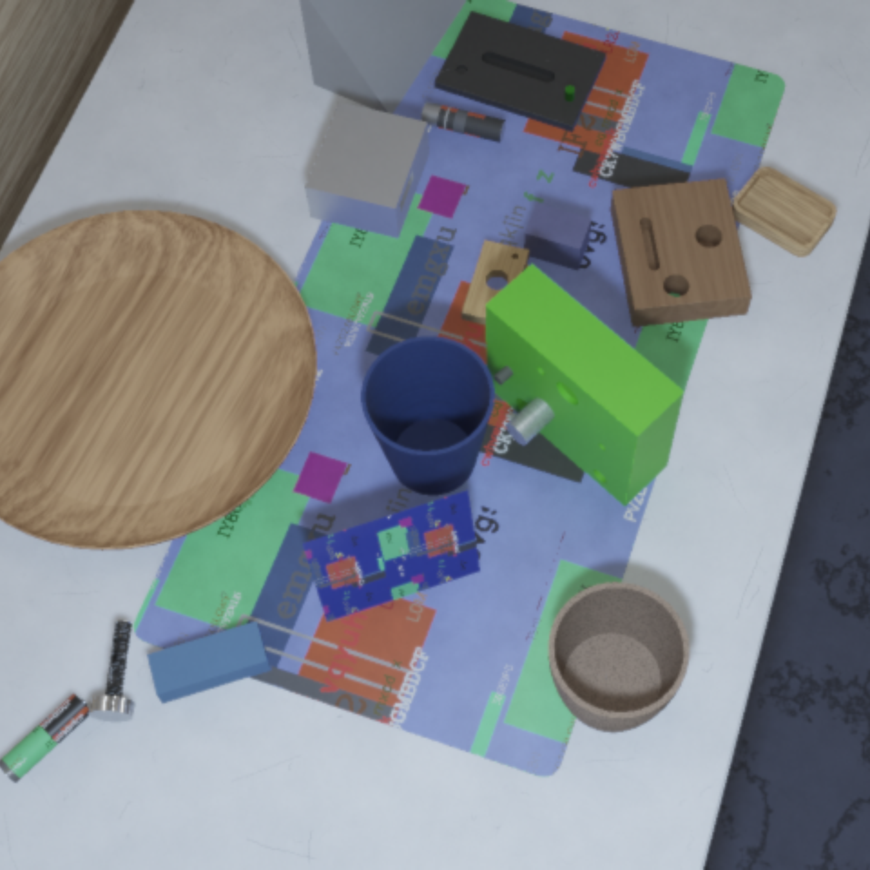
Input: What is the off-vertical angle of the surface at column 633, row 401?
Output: roughly 90°
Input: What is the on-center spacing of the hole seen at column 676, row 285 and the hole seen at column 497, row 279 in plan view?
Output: roughly 13.3 cm
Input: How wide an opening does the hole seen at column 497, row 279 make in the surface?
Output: roughly 1.8 cm
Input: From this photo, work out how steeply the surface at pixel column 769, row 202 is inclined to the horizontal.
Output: roughly 0°
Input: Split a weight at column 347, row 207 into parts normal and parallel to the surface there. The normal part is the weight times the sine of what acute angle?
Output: roughly 1°
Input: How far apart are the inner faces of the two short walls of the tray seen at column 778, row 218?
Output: roughly 6.5 cm
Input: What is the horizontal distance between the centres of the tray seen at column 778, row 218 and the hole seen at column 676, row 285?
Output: roughly 11.8 cm
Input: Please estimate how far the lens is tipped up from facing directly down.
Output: roughly 26°
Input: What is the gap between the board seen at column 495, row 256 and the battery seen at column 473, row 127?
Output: roughly 9.3 cm
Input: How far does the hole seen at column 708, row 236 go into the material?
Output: roughly 2.3 cm
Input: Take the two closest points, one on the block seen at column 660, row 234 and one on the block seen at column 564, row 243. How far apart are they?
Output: roughly 2.0 cm
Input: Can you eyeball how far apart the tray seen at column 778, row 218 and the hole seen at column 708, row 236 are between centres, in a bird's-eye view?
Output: roughly 7.2 cm
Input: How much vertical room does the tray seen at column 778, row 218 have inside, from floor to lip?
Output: roughly 1.0 cm
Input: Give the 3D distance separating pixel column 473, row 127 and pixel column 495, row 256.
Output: roughly 11.7 cm
